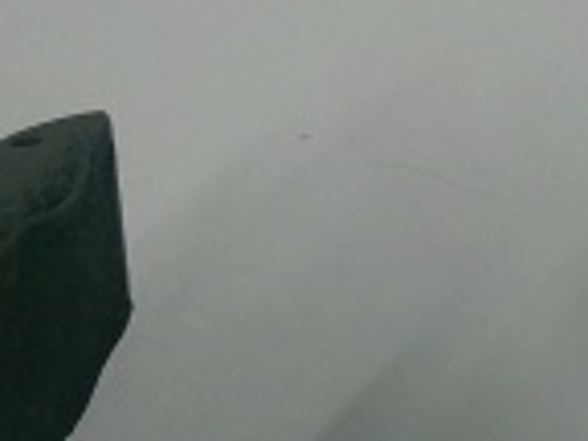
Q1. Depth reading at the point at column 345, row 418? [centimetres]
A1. 13.3

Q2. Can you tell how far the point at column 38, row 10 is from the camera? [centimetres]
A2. 18.6

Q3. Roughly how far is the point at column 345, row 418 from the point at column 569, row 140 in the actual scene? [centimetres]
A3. 6.5

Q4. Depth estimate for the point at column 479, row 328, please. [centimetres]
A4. 13.8

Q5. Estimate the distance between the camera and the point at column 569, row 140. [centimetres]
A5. 15.5

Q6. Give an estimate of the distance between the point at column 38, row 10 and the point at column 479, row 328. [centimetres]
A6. 11.2

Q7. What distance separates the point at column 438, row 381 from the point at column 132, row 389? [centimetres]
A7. 4.7

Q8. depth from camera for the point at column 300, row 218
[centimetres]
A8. 15.3

